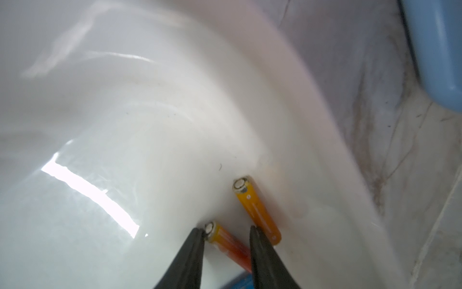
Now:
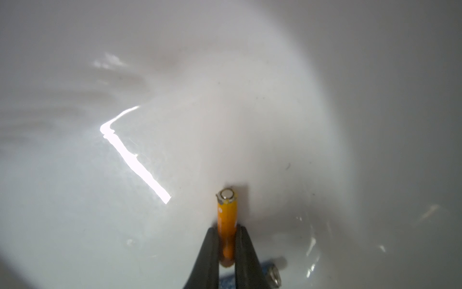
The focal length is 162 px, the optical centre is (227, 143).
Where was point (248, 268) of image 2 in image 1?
on the gripper
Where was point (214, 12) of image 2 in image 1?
[219, 77]
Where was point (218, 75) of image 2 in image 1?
[225, 122]
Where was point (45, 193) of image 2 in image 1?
[51, 266]
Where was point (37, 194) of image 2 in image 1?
[41, 270]
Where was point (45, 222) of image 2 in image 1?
out of view
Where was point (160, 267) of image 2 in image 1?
out of view
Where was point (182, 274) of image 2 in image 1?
out of view
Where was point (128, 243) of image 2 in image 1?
out of view
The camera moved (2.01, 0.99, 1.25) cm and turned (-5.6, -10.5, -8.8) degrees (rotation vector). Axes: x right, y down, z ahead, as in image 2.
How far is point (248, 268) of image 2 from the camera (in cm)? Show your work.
Match in image 1: it moves with the camera, so can't triangulate
Depth ≈ 6.3 cm
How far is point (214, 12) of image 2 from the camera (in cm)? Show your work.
Match in image 1: (219, 77)
Lens distortion: small, but non-square pixels can throw off triangulation
Depth ≈ 6.2 cm
